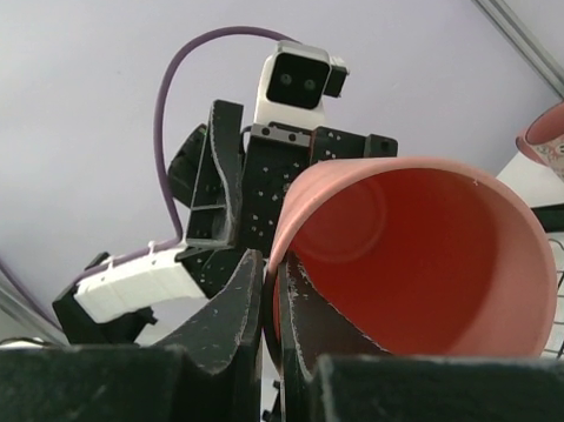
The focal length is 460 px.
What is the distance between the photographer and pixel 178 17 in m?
0.80

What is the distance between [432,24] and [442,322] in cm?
83.6

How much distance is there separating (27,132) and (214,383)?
2.899ft

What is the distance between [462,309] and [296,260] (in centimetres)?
7.3

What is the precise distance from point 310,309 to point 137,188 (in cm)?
78.7

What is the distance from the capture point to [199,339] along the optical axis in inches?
3.14

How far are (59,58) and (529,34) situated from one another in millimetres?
869

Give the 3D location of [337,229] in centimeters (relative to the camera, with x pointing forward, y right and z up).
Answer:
(21.7, 2.6, -0.9)

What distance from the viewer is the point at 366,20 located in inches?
33.47

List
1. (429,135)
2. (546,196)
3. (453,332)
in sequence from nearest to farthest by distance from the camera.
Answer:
(453,332), (546,196), (429,135)

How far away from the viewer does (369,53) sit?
33.91 inches

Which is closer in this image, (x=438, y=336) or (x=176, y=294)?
(x=438, y=336)

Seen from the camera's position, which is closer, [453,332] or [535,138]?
[453,332]

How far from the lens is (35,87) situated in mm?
786

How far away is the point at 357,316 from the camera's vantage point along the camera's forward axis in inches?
7.42

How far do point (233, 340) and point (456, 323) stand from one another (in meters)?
0.11

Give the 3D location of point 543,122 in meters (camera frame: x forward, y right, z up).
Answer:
(0.644, 0.371, 0.125)

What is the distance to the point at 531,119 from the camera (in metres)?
0.92

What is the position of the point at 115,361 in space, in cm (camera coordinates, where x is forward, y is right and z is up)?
(3.5, -1.2, -1.1)

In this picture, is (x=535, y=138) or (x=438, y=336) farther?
(x=535, y=138)

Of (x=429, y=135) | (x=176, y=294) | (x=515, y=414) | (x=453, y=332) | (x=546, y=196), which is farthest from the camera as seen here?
(x=429, y=135)

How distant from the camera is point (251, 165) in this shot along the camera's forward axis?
33.1 cm

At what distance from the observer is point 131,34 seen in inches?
31.29
